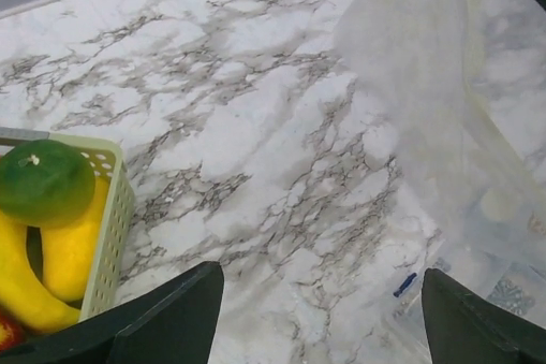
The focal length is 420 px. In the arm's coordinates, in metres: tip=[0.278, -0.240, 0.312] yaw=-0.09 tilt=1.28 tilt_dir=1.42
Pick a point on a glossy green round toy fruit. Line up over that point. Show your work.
Glossy green round toy fruit: at (44, 180)
Going straight down, the gripper lands at: (277, 360)
Error right in the image ≈ -0.192 m
Error up in the image ≈ 0.119 m
Image right, in the arm's axes = (cos(yaw), sin(yaw)) = (cos(-0.09), sin(-0.09)) = (0.996, -0.090)
Image up, in the arm's axes = (-sin(yaw), cos(yaw)) = (0.090, 0.996)
Move = error right · image right + error up · image up = -0.192 · (0.996, -0.090) + 0.119 · (0.090, 0.996) = (-0.181, 0.136) m
New position = tip + move = (0.278, -0.240) + (-0.181, 0.136) = (0.097, -0.104) m
Distance to move = √((-0.181)² + 0.136²) = 0.226 m
Lined up already (within 0.02 m)? 0.226 ≥ 0.02, so no
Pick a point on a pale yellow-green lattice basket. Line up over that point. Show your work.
Pale yellow-green lattice basket: at (105, 157)
Going straight down, the gripper lands at: (277, 360)
Error right in the image ≈ -0.169 m
Error up in the image ≈ 0.167 m
Image right, in the arm's axes = (cos(yaw), sin(yaw)) = (cos(-0.09), sin(-0.09)) = (0.996, -0.090)
Image up, in the arm's axes = (-sin(yaw), cos(yaw)) = (0.090, 0.996)
Move = error right · image right + error up · image up = -0.169 · (0.996, -0.090) + 0.167 · (0.090, 0.996) = (-0.153, 0.182) m
New position = tip + move = (0.278, -0.240) + (-0.153, 0.182) = (0.125, -0.058) m
Distance to move = √((-0.153)² + 0.182²) = 0.238 m
Lined up already (within 0.02 m)? 0.238 ≥ 0.02, so no
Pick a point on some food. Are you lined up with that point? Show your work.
Food: at (70, 245)
Going straight down, the gripper lands at: (277, 360)
Error right in the image ≈ -0.187 m
Error up in the image ≈ 0.087 m
Image right, in the arm's axes = (cos(yaw), sin(yaw)) = (cos(-0.09), sin(-0.09)) = (0.996, -0.090)
Image up, in the arm's axes = (-sin(yaw), cos(yaw)) = (0.090, 0.996)
Move = error right · image right + error up · image up = -0.187 · (0.996, -0.090) + 0.087 · (0.090, 0.996) = (-0.178, 0.103) m
New position = tip + move = (0.278, -0.240) + (-0.178, 0.103) = (0.100, -0.137) m
Distance to move = √((-0.178)² + 0.103²) = 0.206 m
Lined up (within 0.02 m)? 0.206 ≥ 0.02, so no
